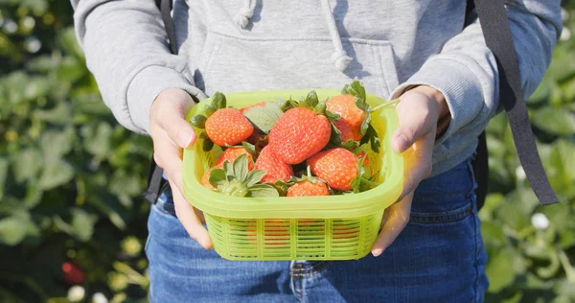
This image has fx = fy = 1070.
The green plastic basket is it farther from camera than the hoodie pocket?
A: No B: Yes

A

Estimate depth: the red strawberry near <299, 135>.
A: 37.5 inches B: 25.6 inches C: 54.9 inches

A

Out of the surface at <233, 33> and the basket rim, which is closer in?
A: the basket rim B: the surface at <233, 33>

A

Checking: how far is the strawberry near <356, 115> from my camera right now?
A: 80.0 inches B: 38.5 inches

B

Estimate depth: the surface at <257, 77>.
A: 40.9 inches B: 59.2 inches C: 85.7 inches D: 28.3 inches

A

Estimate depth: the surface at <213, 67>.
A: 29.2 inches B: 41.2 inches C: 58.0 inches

B

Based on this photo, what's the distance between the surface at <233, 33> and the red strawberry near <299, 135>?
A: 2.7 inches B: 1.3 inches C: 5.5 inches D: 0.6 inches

C

